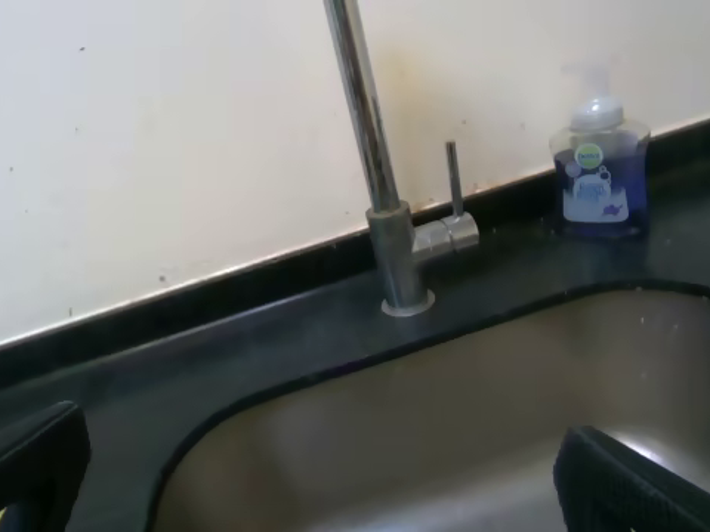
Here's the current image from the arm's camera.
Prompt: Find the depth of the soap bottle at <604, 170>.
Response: Maybe 426 millimetres.

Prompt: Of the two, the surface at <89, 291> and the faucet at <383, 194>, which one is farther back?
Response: The surface at <89, 291> is the more distant one.

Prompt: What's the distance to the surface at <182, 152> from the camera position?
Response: Roughly 432 millimetres from the viewpoint.

